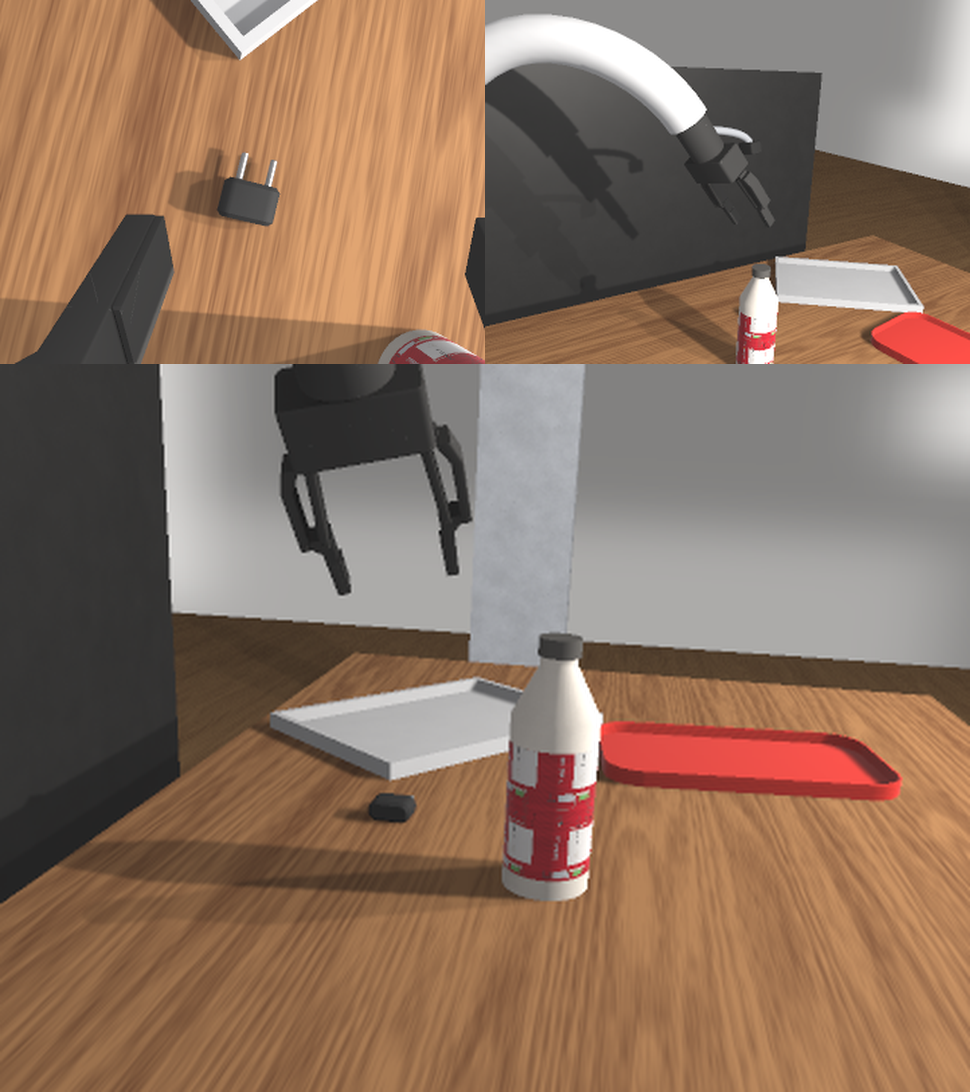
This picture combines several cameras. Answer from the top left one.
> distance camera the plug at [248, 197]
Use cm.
31.2 centimetres.
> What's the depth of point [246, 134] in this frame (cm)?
33.1 centimetres.
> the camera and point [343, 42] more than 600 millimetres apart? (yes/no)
No.
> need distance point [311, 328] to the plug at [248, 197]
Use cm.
9.7 centimetres.
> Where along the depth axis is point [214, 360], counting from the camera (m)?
0.325 metres.
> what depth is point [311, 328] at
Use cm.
33.0 centimetres.
